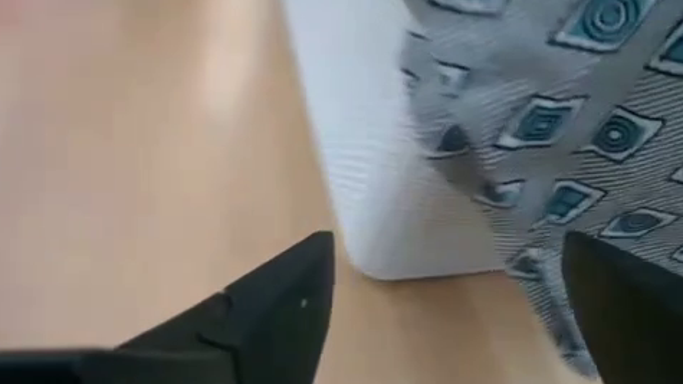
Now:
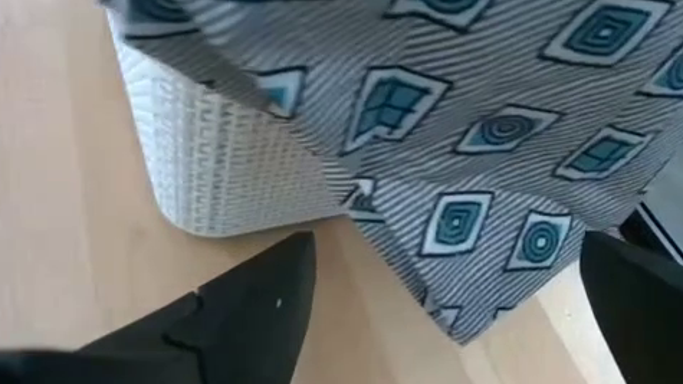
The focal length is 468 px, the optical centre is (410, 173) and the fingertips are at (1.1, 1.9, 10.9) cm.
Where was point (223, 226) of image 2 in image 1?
[392, 272]
